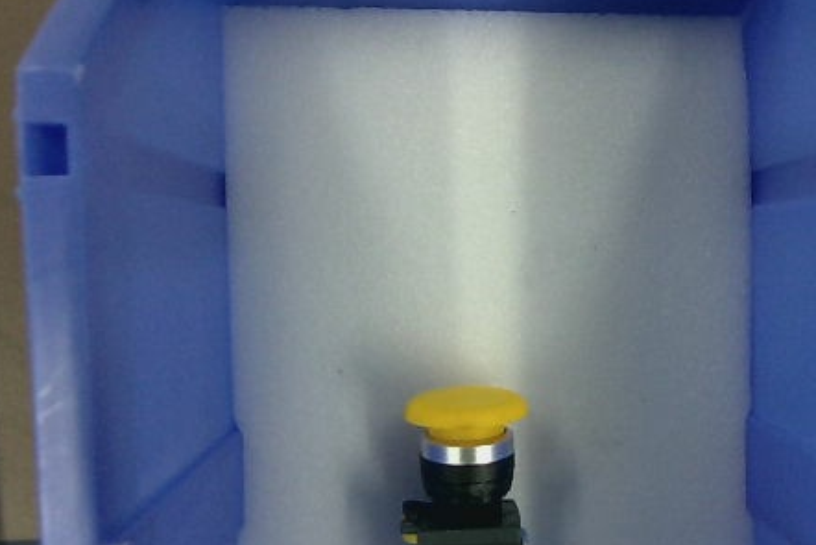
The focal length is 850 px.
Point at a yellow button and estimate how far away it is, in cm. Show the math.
Location: (469, 414)
Edge pixels: (405, 415), (523, 415)
Apparent size = 523 − 405 = 118 px
Actual size ≈ 3.5 cm
Distance = focal length × actual size / apparent size = 850 × 3.5 / 118 = 25.2 cm
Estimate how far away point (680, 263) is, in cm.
29.1
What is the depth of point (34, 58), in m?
0.17
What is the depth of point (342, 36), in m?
0.28
